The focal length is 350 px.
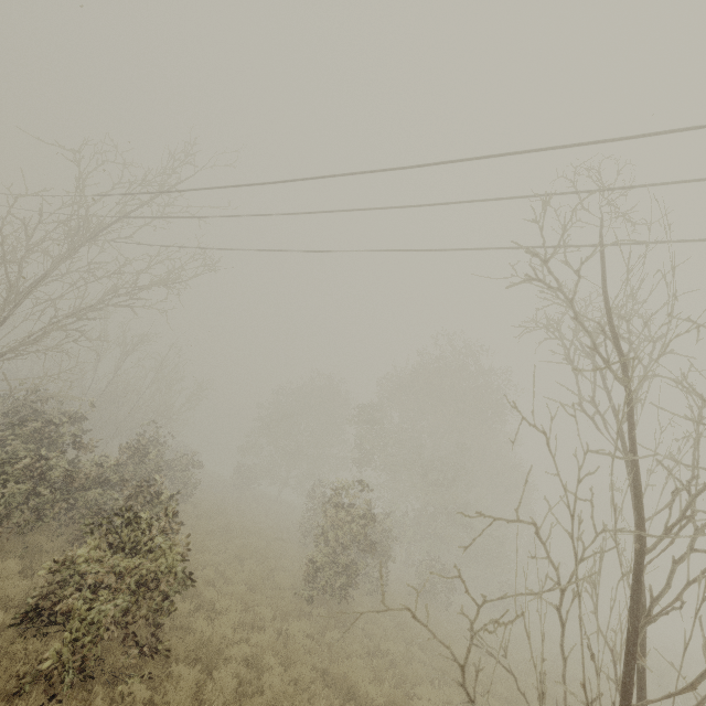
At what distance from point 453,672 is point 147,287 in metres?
17.6

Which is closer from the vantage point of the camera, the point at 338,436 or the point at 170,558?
the point at 170,558

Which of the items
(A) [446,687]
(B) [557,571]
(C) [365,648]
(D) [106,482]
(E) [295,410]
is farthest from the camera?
(E) [295,410]

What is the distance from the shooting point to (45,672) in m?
5.00

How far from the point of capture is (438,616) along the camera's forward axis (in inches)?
656

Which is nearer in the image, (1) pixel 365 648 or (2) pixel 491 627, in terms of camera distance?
(1) pixel 365 648

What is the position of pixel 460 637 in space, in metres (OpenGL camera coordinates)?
(4.04, -10.67, -13.26)

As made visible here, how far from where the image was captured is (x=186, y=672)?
607 cm

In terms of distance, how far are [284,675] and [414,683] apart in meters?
3.90

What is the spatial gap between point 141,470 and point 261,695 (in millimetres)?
9673

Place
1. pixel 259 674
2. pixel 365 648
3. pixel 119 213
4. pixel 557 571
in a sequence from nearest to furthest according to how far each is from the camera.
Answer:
pixel 557 571 → pixel 259 674 → pixel 365 648 → pixel 119 213

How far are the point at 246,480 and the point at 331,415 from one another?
10700mm

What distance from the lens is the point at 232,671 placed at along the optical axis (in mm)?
6734

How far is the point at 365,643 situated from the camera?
10383mm

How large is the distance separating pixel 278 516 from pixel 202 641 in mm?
21799

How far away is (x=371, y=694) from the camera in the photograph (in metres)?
7.19

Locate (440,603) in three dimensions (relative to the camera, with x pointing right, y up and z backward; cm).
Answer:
(450, -1287, -1811)

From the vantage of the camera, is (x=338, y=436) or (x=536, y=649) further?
(x=338, y=436)

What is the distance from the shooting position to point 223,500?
25562 mm

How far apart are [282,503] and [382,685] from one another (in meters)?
32.2

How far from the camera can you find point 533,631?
20.0m

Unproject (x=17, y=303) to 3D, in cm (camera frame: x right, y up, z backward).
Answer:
(-1224, 179, -1286)

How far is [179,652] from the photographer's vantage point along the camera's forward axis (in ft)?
21.3
